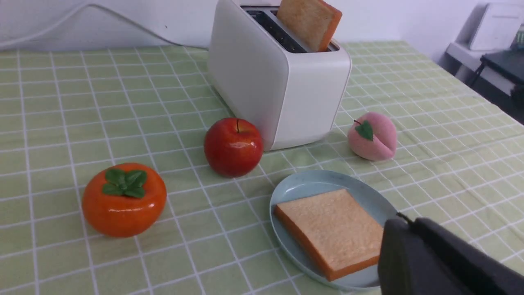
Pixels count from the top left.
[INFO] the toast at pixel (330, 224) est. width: 4.4 inches
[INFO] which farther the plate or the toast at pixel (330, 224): The plate
